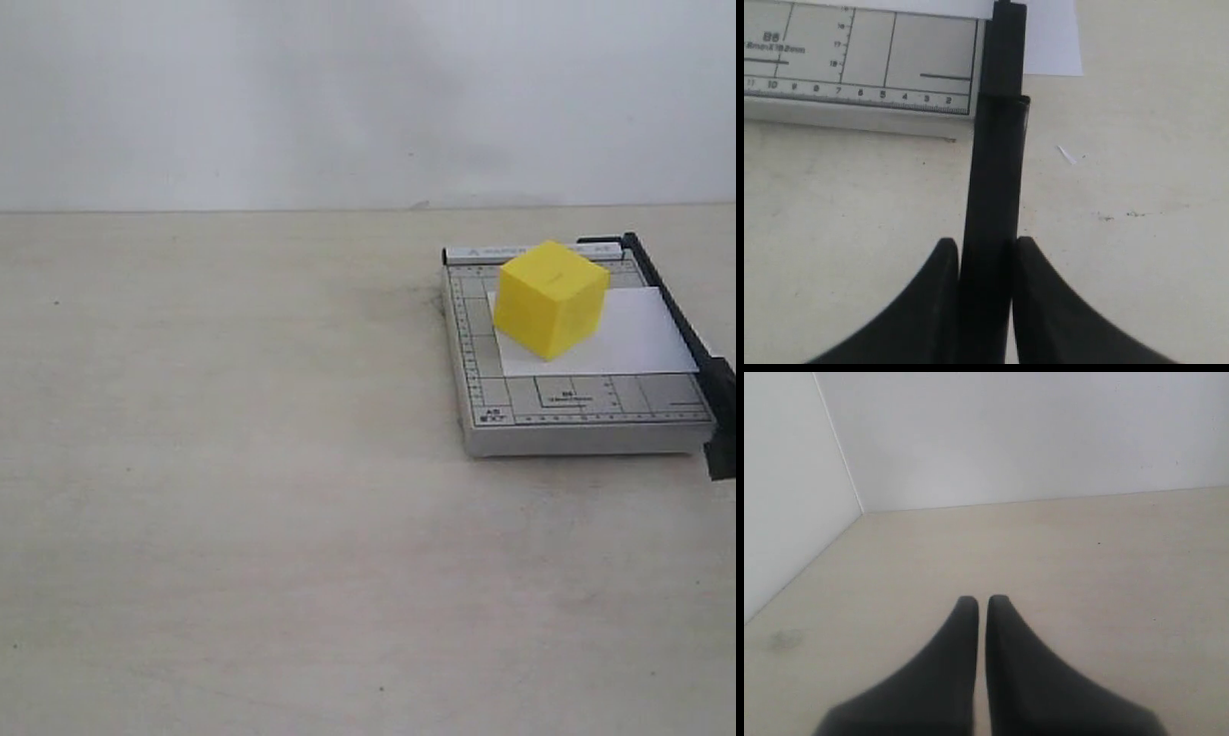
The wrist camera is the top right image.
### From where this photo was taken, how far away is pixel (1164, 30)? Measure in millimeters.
218 mm

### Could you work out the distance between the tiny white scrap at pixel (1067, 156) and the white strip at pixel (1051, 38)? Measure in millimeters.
70 mm

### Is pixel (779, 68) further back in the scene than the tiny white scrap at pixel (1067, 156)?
No

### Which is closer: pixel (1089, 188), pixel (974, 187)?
Pixel (974, 187)

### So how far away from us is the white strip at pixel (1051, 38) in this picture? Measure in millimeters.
218 mm

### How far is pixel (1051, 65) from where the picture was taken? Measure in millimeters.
214 mm

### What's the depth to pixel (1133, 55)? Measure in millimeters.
214 mm

